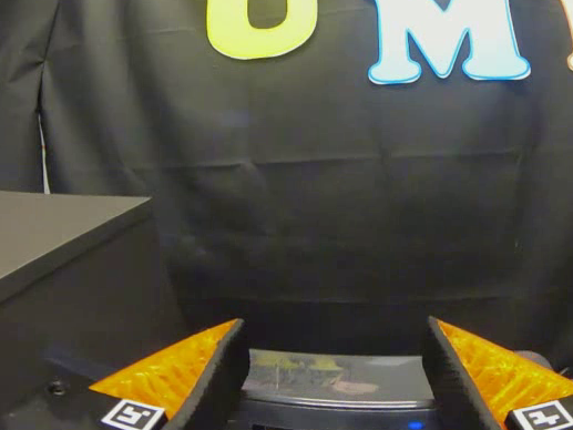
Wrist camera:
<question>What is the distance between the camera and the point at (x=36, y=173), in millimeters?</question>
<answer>roughly 814 millimeters</answer>
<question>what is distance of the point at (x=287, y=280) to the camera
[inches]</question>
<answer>roughly 34.2 inches</answer>
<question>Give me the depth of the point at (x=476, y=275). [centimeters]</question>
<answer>roughly 74.1 centimeters</answer>
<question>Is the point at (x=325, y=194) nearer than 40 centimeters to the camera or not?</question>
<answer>no</answer>
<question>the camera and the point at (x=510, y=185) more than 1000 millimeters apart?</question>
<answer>no</answer>
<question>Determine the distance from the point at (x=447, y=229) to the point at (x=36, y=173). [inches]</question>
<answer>roughly 41.5 inches</answer>
